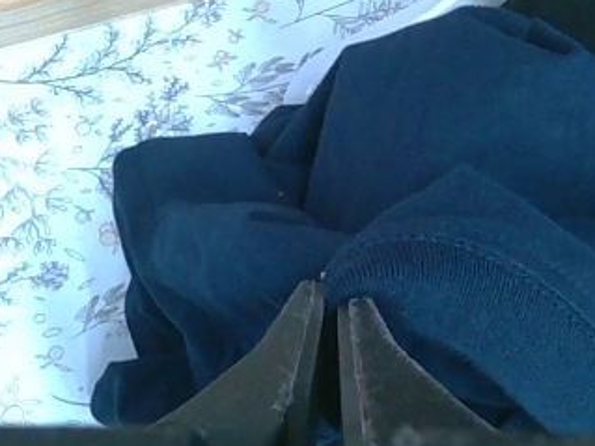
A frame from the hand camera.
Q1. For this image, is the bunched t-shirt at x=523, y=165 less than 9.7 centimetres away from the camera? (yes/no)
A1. No

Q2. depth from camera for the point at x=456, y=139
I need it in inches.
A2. Close to 9.2 inches.

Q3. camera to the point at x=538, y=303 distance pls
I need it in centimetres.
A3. Roughly 15.0 centimetres from the viewpoint.

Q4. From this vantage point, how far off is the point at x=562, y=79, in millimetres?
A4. Depth: 234 millimetres.

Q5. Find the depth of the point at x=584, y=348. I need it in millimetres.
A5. Approximately 150 millimetres.

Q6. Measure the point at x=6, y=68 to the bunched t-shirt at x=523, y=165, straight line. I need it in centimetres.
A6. I get 35.0 centimetres.

